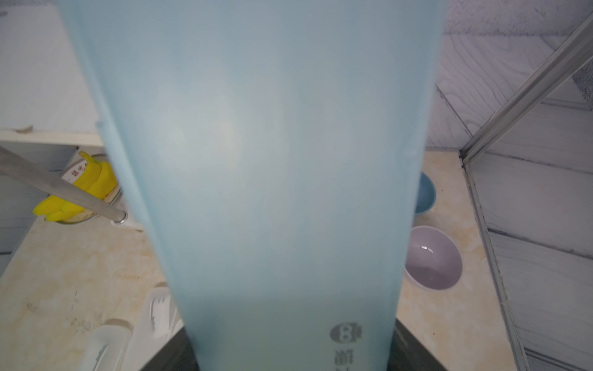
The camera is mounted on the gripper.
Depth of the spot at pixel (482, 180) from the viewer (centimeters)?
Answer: 51 centimeters
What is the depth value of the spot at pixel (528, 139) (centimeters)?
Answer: 43 centimeters
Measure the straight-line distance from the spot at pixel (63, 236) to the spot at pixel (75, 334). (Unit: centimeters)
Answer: 23 centimeters
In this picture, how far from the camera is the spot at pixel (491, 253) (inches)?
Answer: 18 inches
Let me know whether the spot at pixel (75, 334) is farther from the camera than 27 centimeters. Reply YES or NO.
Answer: YES
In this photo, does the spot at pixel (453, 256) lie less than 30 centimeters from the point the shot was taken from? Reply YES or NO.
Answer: NO
